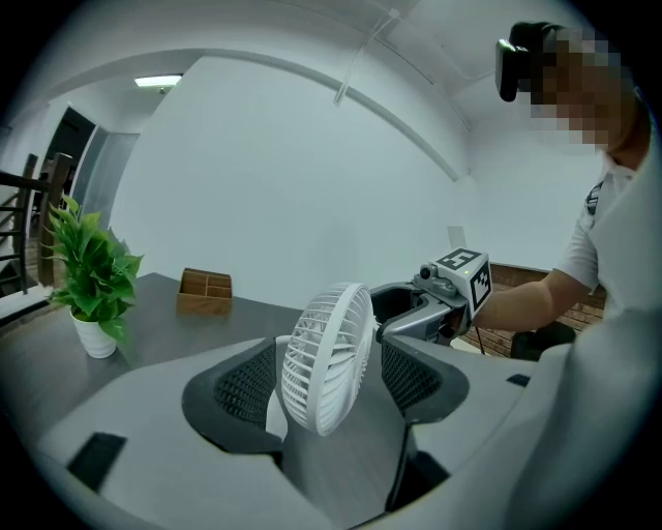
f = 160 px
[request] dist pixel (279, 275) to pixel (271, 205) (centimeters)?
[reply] 35.0 centimeters
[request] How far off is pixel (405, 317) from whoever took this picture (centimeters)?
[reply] 16.3 centimeters
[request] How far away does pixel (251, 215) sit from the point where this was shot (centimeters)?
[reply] 68.6 centimeters
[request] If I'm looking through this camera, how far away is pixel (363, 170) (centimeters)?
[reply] 83.9 centimeters
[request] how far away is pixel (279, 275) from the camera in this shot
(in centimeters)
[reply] 76.9 centimeters
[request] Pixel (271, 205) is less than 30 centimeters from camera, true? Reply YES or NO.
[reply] NO
